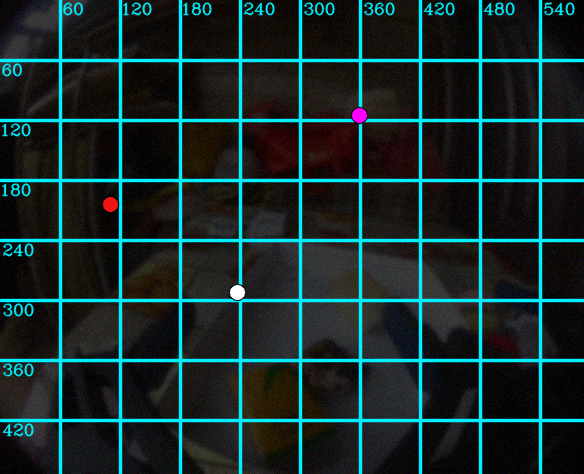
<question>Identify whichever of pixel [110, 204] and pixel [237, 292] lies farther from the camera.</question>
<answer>pixel [110, 204]</answer>
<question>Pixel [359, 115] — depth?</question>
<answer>0.765 m</answer>
